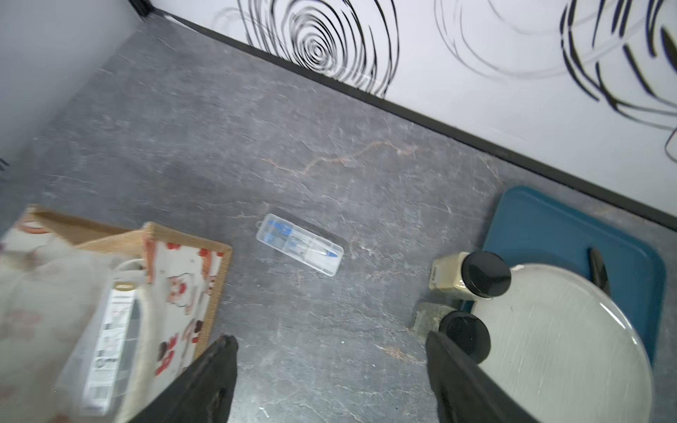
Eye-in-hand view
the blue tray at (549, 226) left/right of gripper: Right
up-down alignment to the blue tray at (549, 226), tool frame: Down by 0.09 meters
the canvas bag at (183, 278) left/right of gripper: Left
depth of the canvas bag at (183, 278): 0.25 meters
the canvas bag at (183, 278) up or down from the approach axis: Down
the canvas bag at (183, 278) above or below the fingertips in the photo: Above
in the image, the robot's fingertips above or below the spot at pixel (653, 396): Above
